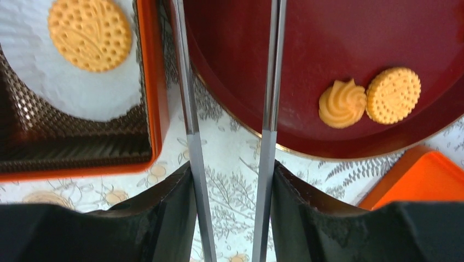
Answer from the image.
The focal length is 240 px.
How far left or right of the fingertips is the round cookie at [89, 27]? Give it in centimeters. Just the number. Count left as positive.
Answer: 9.0
find the forward offset of the round cookie at [89, 27] from the fingertips along the gripper's pointing direction
Give it in centimeters. Just the number.
Answer: 6.3
From fingertips to the ridged swirl cookie at [342, 100], what's the distance? Give it in centimeters. Just the number.
Answer: 10.7
How far ahead of the fingertips is the dark red plate at [355, 37], measured along the gripper's pointing direction? Give it in centimeters. Just the number.
Answer: 9.8
Hey, is the hand aimed at the dark red plate at [355, 37] to within about 5 cm? (Y/N)
Answer: N
